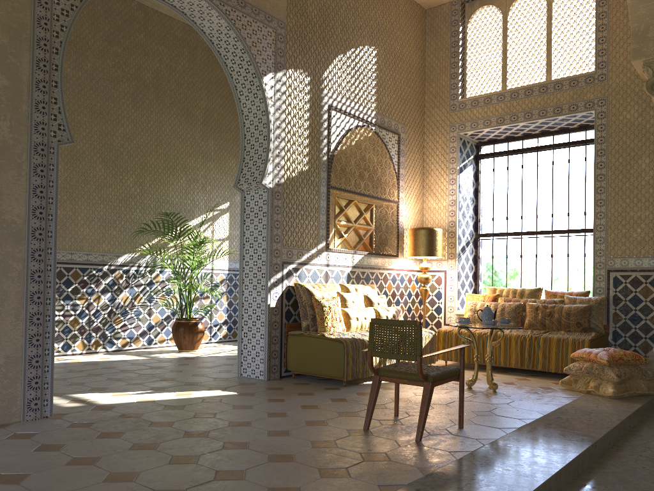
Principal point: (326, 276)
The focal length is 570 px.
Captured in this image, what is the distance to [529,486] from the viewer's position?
446 centimetres

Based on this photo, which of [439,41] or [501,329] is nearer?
[501,329]

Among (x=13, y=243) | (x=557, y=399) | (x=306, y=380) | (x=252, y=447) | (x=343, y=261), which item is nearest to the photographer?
(x=252, y=447)

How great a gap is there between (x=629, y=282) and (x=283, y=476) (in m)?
8.36

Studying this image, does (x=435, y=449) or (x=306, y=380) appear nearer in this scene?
(x=435, y=449)

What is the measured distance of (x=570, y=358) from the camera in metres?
9.67

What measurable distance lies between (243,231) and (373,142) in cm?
363

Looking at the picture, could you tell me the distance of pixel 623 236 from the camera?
1040cm

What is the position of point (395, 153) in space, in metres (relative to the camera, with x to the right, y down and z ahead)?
(1.46, -2.64, 12.10)

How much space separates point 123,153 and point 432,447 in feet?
33.3

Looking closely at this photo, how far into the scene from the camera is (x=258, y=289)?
9243 millimetres

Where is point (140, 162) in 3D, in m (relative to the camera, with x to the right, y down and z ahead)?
(-4.31, -2.65, 13.04)

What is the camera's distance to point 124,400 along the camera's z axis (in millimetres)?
7394

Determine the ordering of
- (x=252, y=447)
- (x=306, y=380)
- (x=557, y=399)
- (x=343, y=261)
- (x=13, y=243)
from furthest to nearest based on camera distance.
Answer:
1. (x=343, y=261)
2. (x=306, y=380)
3. (x=557, y=399)
4. (x=13, y=243)
5. (x=252, y=447)

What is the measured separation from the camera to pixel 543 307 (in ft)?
34.7

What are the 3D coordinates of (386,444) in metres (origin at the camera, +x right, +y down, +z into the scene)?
(0.58, 1.64, 5.55)

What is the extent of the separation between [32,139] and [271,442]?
4207 millimetres

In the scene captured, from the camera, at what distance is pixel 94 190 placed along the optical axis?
1217cm

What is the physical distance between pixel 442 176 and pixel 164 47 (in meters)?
7.30

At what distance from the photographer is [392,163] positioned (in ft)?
39.3

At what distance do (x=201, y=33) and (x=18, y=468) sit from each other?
269 inches

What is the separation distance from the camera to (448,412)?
7.01 m

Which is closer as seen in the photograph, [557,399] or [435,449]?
[435,449]
